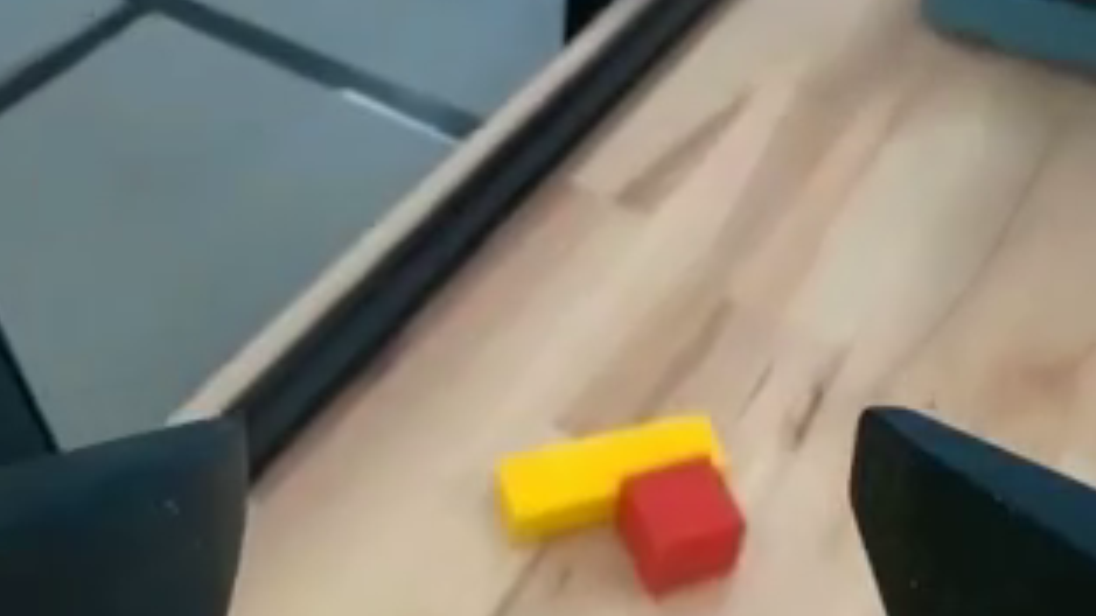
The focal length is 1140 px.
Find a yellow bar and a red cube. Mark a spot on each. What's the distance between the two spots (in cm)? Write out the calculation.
Yellow bar: pixel (604, 477), depth ≈ 37.5 cm
Red cube: pixel (677, 523), depth ≈ 35.0 cm
Gap in the image plane ≈ 2.1 cm
Depth gap = 37.5 - 35.0 = 2.5 cm
Total distance = sqrt(gap in the image plane^2 + depth gap^2) = sqrt(2.1^2 + 2.5^2) = 3.3 cm
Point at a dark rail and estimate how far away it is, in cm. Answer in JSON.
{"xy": [593, 89], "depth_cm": 53.4}
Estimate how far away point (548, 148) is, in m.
0.505
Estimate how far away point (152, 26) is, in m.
2.122
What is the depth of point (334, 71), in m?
1.986
